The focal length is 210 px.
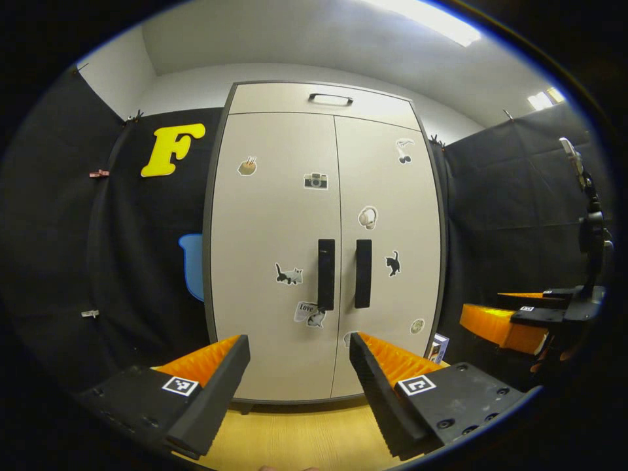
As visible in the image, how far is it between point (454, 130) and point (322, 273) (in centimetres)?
168.4

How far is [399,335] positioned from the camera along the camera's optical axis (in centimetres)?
41.6

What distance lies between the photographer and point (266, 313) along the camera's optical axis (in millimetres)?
377

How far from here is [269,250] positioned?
1.257 feet

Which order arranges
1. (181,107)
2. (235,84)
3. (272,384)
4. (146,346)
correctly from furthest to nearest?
(181,107), (146,346), (235,84), (272,384)

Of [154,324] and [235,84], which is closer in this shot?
[235,84]

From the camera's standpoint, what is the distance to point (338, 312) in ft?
1.304

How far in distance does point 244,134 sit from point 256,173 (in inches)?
4.61

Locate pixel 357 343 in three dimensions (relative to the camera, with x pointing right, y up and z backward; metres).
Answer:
(0.033, -0.087, -0.130)

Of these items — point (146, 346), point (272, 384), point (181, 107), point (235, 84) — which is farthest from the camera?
point (181, 107)

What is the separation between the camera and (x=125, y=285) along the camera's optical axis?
0.600 metres

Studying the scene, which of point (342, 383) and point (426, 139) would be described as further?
point (426, 139)

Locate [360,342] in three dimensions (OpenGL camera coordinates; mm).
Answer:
(35, -86, -130)

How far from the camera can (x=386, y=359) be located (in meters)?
0.100

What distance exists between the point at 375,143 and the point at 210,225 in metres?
0.418

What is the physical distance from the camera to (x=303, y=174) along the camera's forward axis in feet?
1.326

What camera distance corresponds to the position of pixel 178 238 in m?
0.698

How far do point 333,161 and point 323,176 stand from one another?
0.049m

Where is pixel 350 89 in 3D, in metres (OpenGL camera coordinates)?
(0.114, 0.466, -0.452)

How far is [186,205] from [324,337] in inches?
28.74

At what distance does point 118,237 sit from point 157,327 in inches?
18.94

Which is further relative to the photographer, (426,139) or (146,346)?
(146,346)

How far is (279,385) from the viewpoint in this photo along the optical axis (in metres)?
0.373
